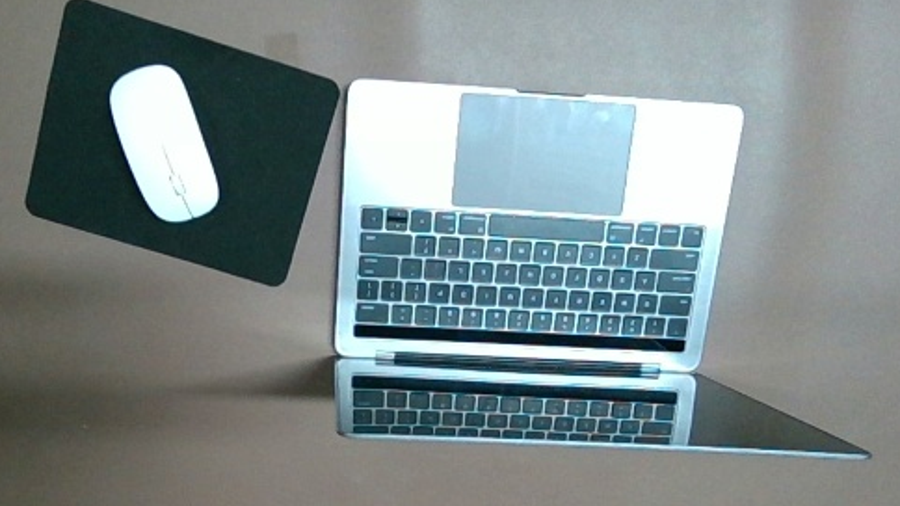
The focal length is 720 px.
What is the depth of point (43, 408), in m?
0.587
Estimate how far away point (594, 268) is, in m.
0.571
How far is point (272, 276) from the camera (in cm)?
56.8
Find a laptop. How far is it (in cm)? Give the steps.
Pixel: (532, 235)
Edges: (338, 256), (715, 279)
Apparent size = √((715 - 338)² + (279 - 256)²) = 378 px
Actual size ≈ 30.4 cm
Distance from the camera = focal length × actual size / apparent size = 720 × 30.4 / 378 = 57.9 cm
